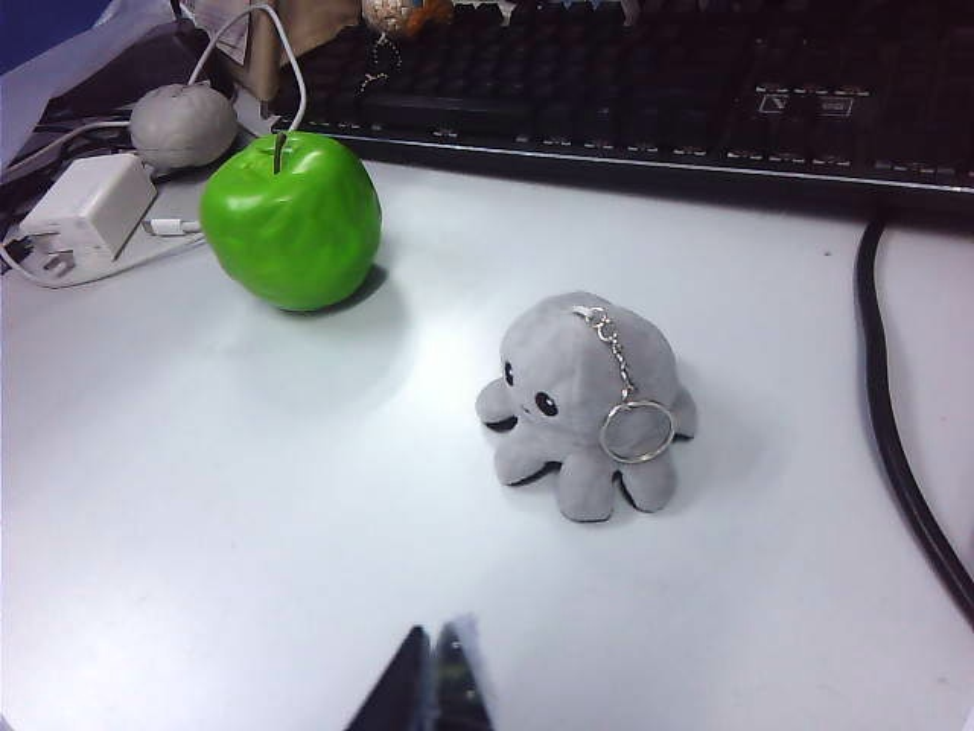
[INFO] the octopus located at <556, 392> aperture needed (centimeters): 6.2
[INFO] depth at the keyboard (centimeters): 34.7
[INFO] breadth of the green apple (centimeters): 7.8
[INFO] farther of the green apple and the octopus located at <556, 392>: green apple
